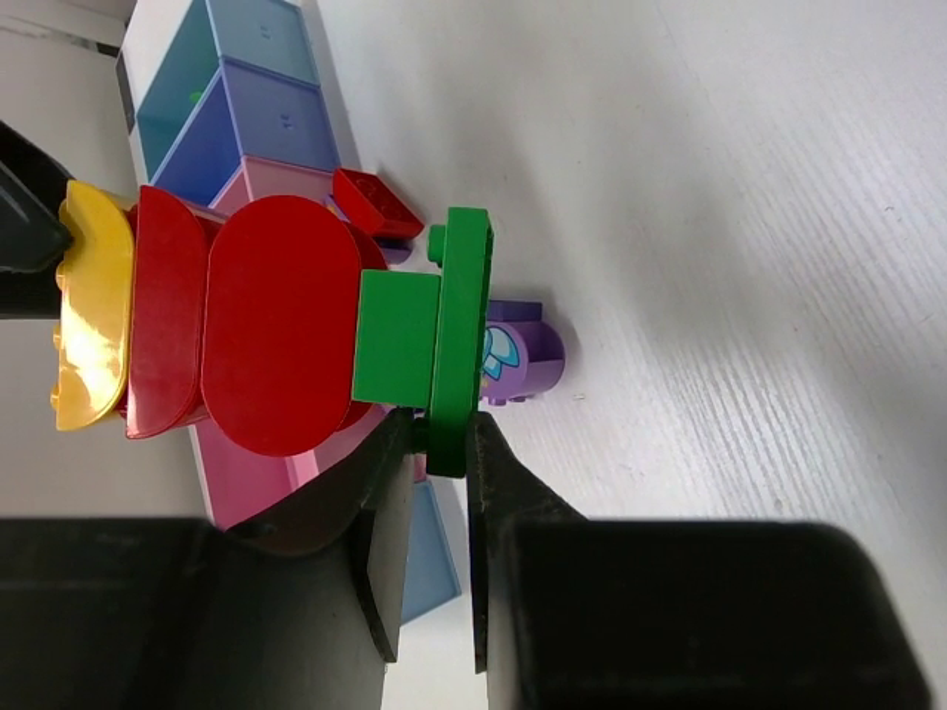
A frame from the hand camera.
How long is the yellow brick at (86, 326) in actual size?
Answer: The length of the yellow brick at (86, 326) is about 5.9 centimetres.
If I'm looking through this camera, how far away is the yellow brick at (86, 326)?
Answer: The z-distance from the camera to the yellow brick at (86, 326) is 14.5 centimetres.
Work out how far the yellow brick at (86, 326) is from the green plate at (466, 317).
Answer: The distance separating the yellow brick at (86, 326) and the green plate at (466, 317) is roughly 9.6 centimetres.
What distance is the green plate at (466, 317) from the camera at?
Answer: From the look of it, the green plate at (466, 317) is 13.6 centimetres from the camera.
